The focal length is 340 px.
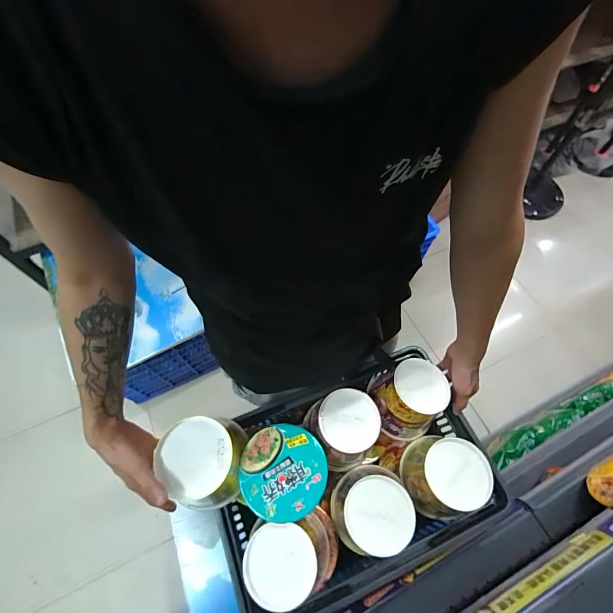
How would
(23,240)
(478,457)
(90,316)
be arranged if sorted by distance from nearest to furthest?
(90,316), (478,457), (23,240)

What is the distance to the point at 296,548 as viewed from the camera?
1.587 feet

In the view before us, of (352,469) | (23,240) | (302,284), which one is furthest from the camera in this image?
(23,240)

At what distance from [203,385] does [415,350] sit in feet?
3.605

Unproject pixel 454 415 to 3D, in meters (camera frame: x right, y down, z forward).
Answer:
(0.280, 0.205, 0.638)

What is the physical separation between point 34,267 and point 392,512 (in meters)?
1.338

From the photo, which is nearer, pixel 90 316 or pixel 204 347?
pixel 90 316

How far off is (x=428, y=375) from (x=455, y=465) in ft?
0.491

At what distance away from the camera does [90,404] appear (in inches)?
17.78

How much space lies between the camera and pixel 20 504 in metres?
1.377

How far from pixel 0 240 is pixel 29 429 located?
96.4cm

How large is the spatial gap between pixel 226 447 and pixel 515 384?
6.290 ft

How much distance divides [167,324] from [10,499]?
3.506 feet

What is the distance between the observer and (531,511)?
62.9cm

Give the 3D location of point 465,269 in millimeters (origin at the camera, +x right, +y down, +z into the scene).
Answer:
(214, -50, 454)

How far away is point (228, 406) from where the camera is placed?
1506 millimetres

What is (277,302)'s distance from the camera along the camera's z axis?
0.383m

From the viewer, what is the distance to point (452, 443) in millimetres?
548

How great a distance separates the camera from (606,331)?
5.931 ft

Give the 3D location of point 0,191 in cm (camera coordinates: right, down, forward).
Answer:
(-112.7, -42.3, 124.6)

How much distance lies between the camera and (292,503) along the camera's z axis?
19.63 inches

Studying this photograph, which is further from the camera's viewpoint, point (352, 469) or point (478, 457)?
point (352, 469)

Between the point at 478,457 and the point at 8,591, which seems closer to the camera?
the point at 478,457
